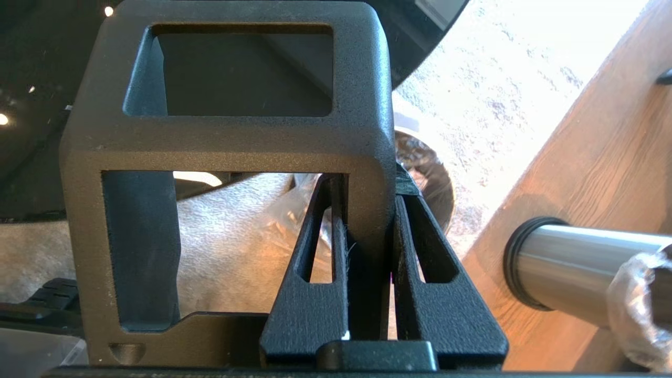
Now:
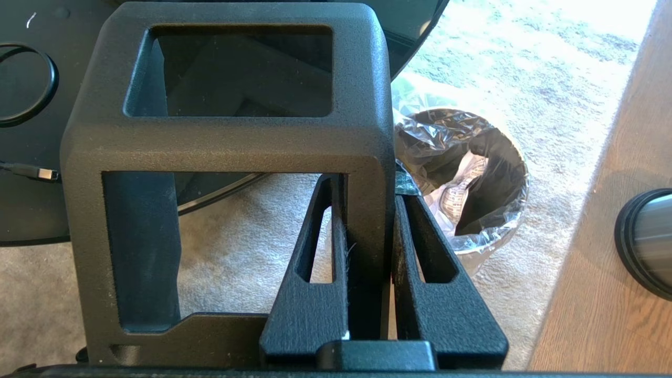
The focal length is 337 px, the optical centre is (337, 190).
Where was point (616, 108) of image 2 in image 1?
[546, 139]
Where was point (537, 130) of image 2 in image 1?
[478, 142]
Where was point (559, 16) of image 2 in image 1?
[534, 33]
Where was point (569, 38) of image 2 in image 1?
[534, 59]
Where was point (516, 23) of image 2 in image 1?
[495, 27]
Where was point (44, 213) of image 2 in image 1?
out of view
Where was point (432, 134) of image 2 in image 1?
hidden
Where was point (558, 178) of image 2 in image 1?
[480, 190]
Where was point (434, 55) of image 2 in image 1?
hidden
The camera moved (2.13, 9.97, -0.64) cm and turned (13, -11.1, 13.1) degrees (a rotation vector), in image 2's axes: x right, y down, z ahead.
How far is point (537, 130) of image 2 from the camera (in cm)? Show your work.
Same point in image 1: (478, 142)
Lens distortion: small
Without the rotation = (478, 142) rotated by (-13, 11.1, -13.1) degrees = (551, 176)
Disparity in y = 176 - 130 = 46 px
Pixels from centre = 176 - 190 = -14 px
Depth = (focal length * move down - pixels from centre * move ahead) / disparity = (337 * 9.97 - (-14) * (-0.64)) / 46 = (3359.89 - 8.96) / 46 = 3350.93 / 46 = 72.8 cm
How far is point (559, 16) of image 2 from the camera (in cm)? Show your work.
Same point in image 1: (534, 33)
Lens distortion: small
Without the rotation = (534, 33) rotated by (-13, 11.1, -13.1) degrees = (572, 57)
Disparity in y = 57 - 16 = 41 px
Pixels from centre = 57 - 190 = -133 px
Depth = (focal length * move down - pixels from centre * move ahead) / disparity = (337 * 9.97 - (-133) * (-0.64)) / 41 = (3359.89 - 85.12) / 41 = 3274.77 / 41 = 79.9 cm
